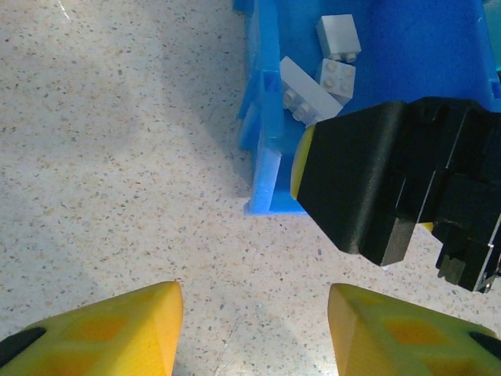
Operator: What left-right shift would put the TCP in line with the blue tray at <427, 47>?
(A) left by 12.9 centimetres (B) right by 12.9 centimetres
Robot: (B) right by 12.9 centimetres
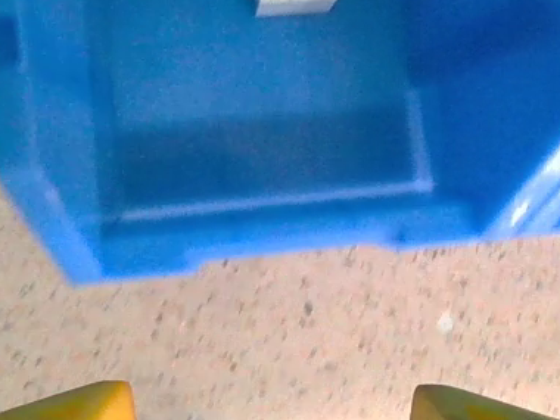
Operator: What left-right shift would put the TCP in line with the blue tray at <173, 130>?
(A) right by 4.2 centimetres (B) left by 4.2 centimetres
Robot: (B) left by 4.2 centimetres
